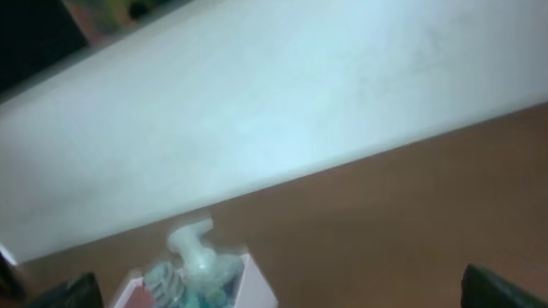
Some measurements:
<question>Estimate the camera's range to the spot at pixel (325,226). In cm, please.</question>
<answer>55.5cm.</answer>
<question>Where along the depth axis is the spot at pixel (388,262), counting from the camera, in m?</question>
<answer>0.445m.</answer>
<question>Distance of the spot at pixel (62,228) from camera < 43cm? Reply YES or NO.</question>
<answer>NO.</answer>
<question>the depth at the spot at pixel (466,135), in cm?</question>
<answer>61.3cm.</answer>
